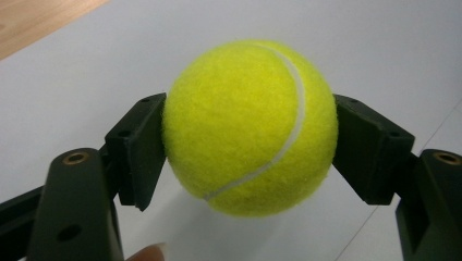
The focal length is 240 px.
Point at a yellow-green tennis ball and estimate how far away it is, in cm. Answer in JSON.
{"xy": [251, 115], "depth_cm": 7.8}
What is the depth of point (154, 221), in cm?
16.5
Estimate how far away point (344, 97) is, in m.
0.104
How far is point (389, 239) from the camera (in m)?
0.175
